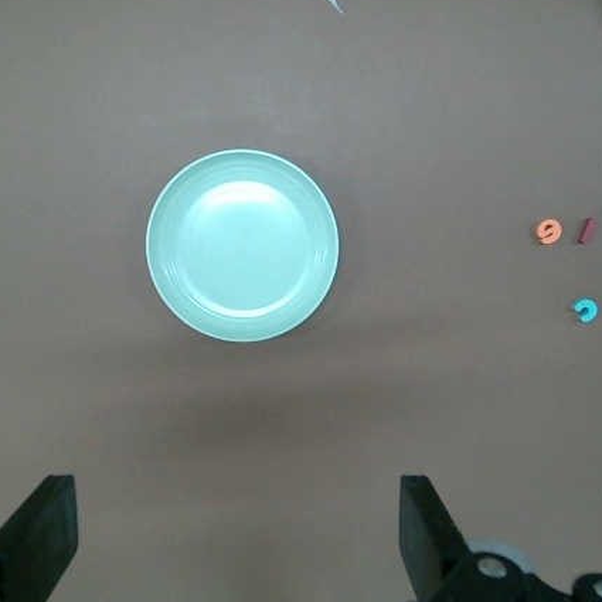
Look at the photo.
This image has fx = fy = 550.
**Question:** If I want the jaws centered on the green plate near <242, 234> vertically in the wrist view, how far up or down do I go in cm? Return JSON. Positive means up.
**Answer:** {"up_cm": 7.3}

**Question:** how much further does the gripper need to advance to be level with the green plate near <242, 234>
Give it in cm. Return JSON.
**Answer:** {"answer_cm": 42.3}

